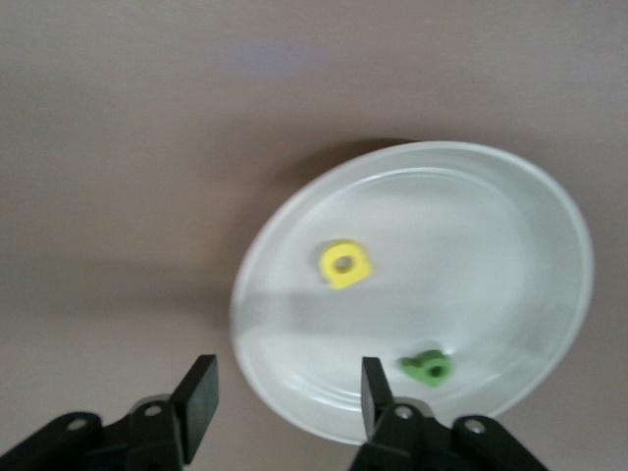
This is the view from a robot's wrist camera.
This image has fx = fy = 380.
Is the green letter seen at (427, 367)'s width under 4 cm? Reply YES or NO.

YES.

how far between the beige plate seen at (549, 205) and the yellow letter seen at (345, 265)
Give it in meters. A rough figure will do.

About 0.11 m.

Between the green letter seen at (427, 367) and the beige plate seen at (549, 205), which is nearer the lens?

The beige plate.

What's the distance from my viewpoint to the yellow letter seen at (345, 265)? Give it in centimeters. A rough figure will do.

About 21 cm.

